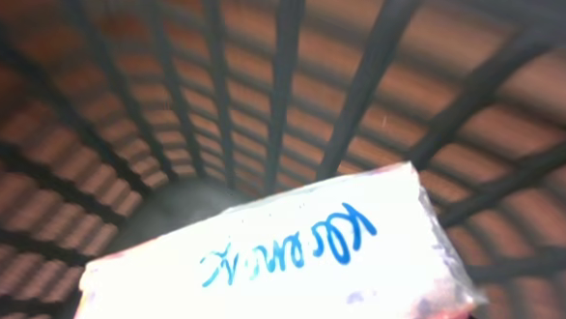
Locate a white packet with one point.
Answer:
(267, 275)

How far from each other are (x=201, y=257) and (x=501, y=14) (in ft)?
0.290

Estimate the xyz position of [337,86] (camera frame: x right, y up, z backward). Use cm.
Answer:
(2.0, 2.7, -11.7)

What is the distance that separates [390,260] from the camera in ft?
0.200

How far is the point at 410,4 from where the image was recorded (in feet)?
0.267

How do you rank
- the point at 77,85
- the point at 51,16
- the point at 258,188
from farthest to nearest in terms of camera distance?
the point at 258,188 > the point at 77,85 > the point at 51,16

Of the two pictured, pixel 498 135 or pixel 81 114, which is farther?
pixel 81 114

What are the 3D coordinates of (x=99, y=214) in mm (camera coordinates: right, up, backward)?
(-133, -40, -227)

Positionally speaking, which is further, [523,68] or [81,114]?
[81,114]

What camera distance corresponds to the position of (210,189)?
0.276 metres

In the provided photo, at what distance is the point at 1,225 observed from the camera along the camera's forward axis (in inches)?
6.54

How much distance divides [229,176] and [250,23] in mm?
149

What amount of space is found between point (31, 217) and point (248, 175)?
129 mm

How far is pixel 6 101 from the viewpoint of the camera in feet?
0.470

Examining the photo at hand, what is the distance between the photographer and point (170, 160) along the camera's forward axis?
25.0cm

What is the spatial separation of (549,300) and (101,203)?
25.9 centimetres

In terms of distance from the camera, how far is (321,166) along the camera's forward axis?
16.7cm

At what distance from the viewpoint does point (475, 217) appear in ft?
0.439
